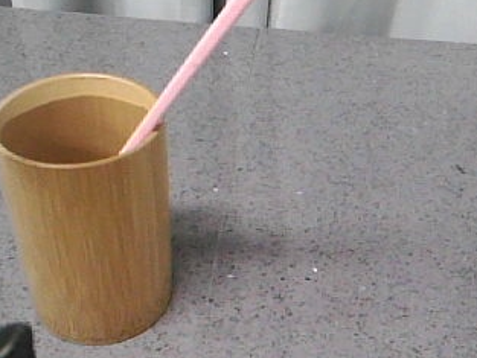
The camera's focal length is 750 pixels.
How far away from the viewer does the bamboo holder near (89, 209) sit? Maybe 13.7 in.
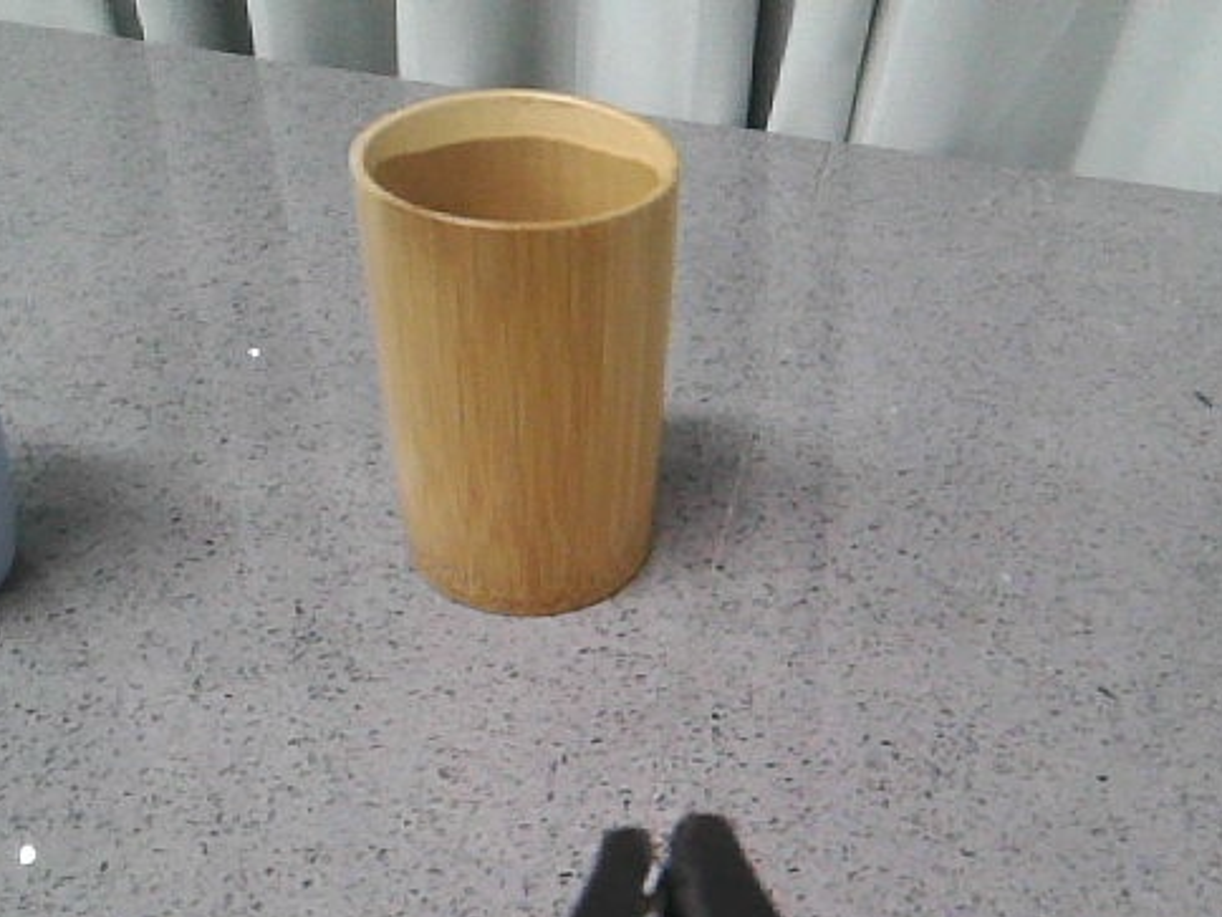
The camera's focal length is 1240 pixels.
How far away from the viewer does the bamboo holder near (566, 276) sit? Maybe 11.7 in.
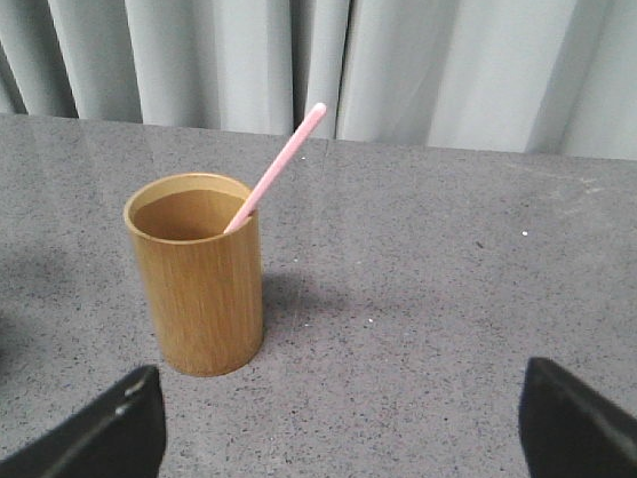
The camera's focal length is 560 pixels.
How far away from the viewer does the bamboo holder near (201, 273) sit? Maybe 13.7 in.
